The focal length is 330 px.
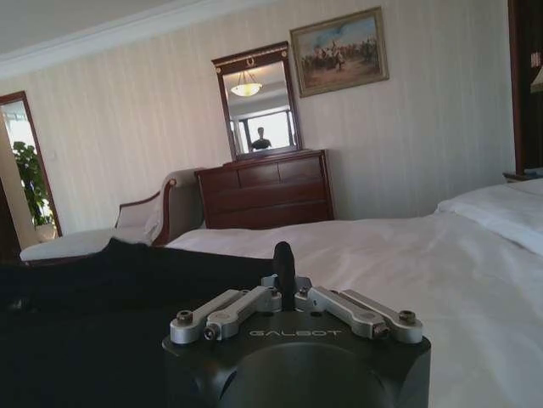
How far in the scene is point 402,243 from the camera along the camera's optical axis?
2.909 ft

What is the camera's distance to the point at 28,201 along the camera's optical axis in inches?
177.93

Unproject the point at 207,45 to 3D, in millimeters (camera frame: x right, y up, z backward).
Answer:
(-585, 1565, -3207)

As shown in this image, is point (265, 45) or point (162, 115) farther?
point (162, 115)

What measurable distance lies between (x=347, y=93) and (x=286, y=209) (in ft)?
3.979

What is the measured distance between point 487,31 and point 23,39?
436.9 centimetres

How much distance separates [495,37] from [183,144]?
2917 millimetres

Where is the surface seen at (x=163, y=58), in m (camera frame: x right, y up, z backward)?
(-1.051, 1.496, -3.325)

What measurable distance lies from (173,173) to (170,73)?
3.998 feet

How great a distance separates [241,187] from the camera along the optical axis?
9.445 feet

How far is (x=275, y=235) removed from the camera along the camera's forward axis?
1.152 meters

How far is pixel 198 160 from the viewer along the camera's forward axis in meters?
3.441

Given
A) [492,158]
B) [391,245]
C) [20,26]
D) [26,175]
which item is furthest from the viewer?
[26,175]

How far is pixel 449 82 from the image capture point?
9.208 ft

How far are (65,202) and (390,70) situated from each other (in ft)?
12.438

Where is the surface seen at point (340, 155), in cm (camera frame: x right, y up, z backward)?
(68.4, 48.5, -311.9)

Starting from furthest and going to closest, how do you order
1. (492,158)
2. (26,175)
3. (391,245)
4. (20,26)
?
(26,175), (20,26), (492,158), (391,245)

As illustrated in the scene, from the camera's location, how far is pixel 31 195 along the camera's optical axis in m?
4.489

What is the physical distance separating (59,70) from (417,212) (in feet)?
13.125

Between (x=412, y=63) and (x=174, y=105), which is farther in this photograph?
(x=174, y=105)

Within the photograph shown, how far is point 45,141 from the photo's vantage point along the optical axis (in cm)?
381.3

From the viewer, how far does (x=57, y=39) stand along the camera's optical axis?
11.365 feet

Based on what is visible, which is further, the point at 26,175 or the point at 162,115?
the point at 26,175
